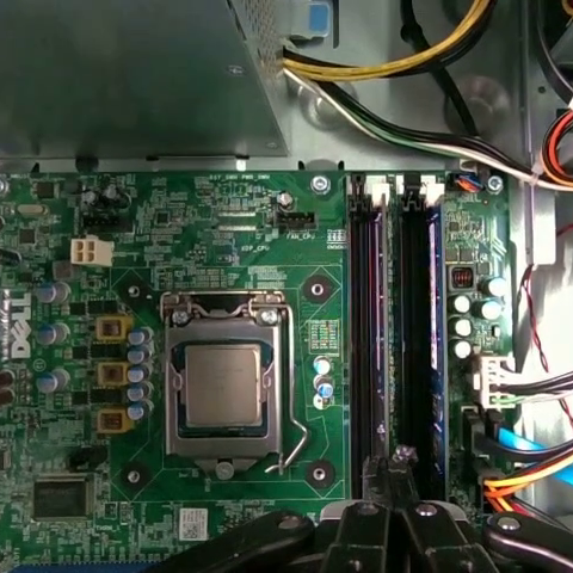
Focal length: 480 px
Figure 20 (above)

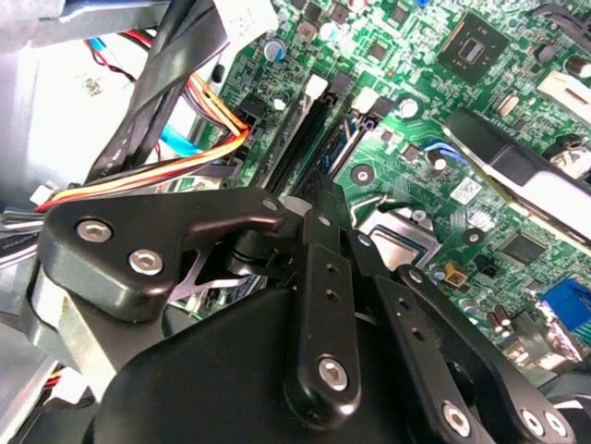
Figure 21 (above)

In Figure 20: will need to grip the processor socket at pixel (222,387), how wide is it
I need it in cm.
3.0cm
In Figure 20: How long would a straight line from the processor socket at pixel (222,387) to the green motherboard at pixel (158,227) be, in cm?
7.1cm
